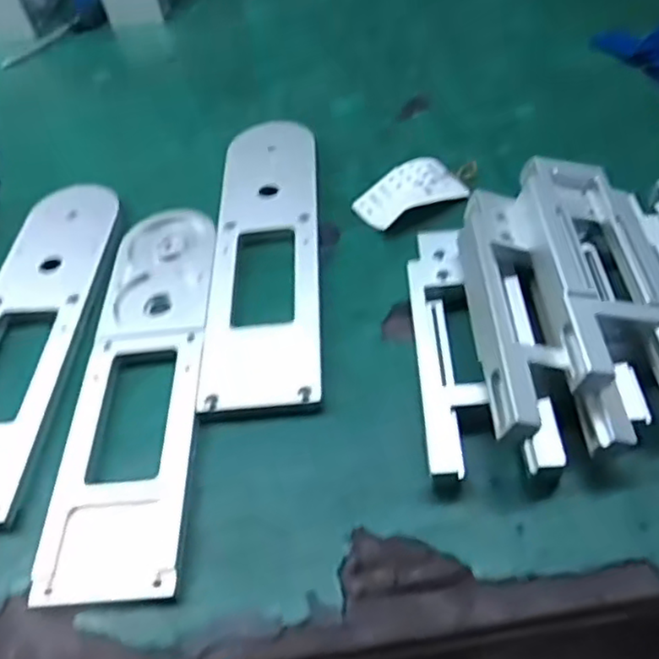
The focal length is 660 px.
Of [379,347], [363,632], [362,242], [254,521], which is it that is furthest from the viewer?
[362,242]

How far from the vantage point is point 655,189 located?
47.7 centimetres

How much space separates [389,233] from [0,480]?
314 mm

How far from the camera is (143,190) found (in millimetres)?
571

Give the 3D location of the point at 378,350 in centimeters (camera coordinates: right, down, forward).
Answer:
(3.3, 1.4, 45.3)

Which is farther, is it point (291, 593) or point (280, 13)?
point (280, 13)

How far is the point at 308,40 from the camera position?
692 mm

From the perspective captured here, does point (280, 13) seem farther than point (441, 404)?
Yes

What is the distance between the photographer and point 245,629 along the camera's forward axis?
1.140ft

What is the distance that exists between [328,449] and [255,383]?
2.53 inches

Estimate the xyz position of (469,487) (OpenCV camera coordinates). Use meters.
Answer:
(0.079, 0.089, 0.380)

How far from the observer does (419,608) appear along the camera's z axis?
1.133 feet

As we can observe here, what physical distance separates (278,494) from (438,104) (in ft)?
1.28

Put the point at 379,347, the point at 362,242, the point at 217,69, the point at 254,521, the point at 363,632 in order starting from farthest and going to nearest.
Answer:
the point at 217,69 → the point at 362,242 → the point at 379,347 → the point at 254,521 → the point at 363,632

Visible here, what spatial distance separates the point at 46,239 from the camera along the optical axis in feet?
1.76

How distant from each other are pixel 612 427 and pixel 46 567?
31.6 cm

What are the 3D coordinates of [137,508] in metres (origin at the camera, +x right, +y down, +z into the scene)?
(-0.109, 0.101, 0.379)

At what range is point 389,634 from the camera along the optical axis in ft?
1.13

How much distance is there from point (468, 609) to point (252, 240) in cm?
30.0

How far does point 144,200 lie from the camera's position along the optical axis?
560 mm

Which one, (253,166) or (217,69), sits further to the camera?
(217,69)

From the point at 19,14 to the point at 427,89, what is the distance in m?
0.48

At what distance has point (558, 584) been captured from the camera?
34.9 cm
